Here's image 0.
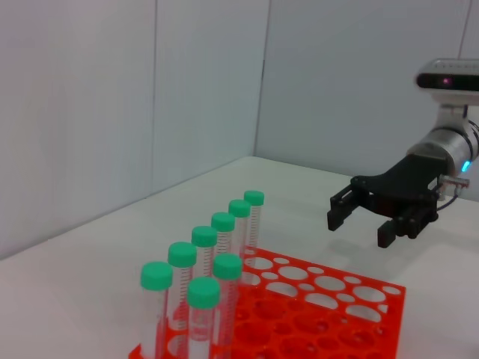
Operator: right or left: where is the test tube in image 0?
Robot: left
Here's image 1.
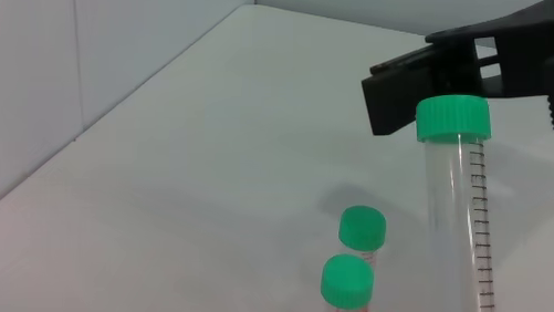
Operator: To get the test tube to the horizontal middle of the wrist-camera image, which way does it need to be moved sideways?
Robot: left
